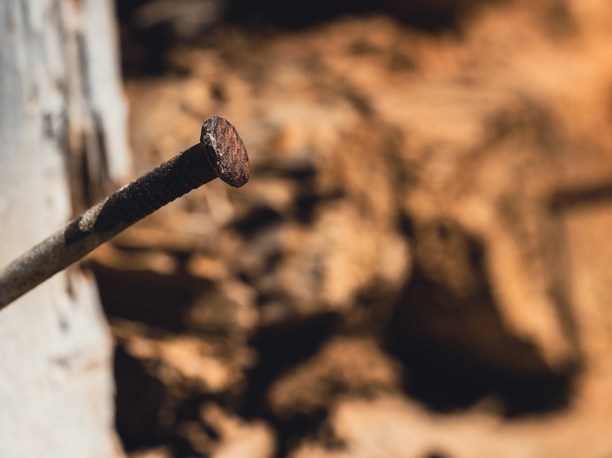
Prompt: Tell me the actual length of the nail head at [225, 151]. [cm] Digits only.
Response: 1.0

